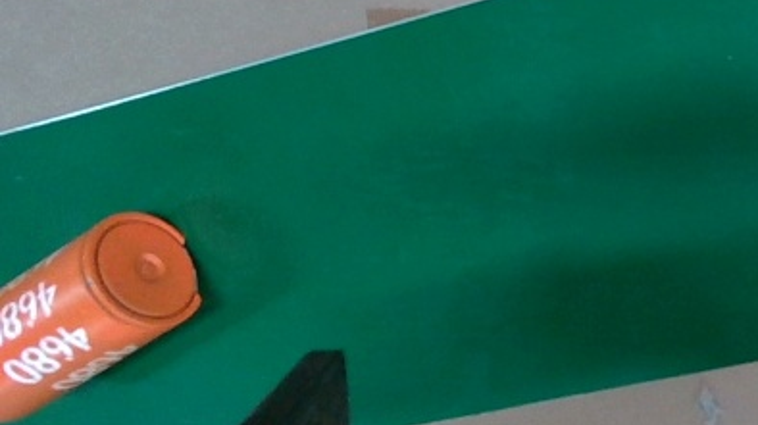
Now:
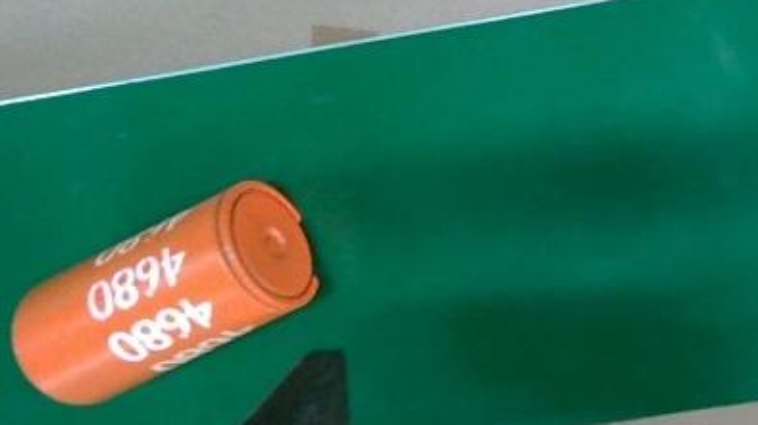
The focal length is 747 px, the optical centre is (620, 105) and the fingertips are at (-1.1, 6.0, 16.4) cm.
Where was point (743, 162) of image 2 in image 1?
out of view
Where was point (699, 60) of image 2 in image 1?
[734, 9]
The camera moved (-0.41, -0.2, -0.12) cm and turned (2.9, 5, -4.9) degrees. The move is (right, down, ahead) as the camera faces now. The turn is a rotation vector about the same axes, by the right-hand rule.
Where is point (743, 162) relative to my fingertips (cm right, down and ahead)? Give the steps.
In image 1: out of view, so can't triangulate
Depth ≈ 25.4 cm
Right of the camera = (x − centre x) × depth ÷ focal length = (743 − 620) × 25.4 ÷ 747 = 4.2 cm
Down from the camera = (y − centre y) × depth ÷ focal length = (162 − 105) × 25.4 ÷ 747 = 1.9 cm
Offset = (right, down, depth) − fingertips = (4.2, 1.9, 25.4) − (-1.1, 6.0, 16.4) = (5.3, -4.1, 9.0) cm
Between the fingers? no
